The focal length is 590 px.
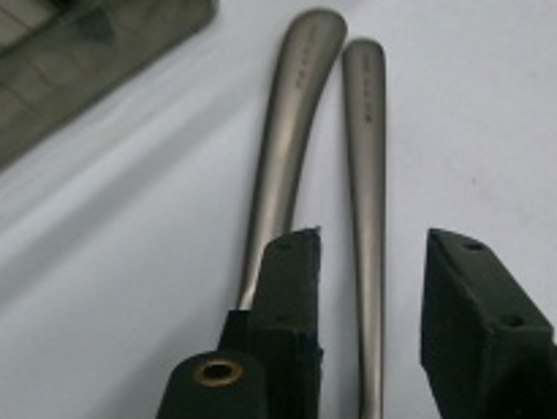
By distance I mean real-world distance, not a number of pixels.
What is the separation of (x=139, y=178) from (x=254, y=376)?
10.6 cm

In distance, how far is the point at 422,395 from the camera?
132mm

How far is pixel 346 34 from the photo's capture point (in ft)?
0.640

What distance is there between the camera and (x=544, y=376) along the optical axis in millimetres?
70

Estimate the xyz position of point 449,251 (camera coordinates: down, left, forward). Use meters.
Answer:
(0.007, -0.027, 0.091)

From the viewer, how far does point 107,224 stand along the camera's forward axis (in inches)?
6.16

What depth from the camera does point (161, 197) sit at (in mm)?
161

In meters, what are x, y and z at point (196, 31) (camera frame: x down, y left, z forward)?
(-0.057, 0.026, 0.195)

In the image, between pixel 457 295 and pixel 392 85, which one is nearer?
pixel 457 295

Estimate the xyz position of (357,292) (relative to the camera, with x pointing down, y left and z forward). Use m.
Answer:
(0.021, -0.020, 0.146)

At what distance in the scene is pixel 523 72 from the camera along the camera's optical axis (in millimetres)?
192

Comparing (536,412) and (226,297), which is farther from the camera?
(226,297)

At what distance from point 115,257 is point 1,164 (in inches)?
1.62

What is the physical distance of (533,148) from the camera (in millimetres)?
174

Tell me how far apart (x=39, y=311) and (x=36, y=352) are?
0.010 metres

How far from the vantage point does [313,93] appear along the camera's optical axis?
0.580 ft

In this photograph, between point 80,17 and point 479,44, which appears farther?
point 479,44

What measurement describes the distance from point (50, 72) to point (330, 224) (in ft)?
0.268

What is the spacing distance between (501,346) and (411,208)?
92 mm

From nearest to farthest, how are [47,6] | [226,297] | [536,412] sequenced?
[536,412] → [226,297] → [47,6]

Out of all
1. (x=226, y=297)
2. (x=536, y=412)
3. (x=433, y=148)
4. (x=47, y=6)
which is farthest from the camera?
(x=47, y=6)

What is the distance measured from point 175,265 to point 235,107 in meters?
0.055

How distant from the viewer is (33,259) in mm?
151
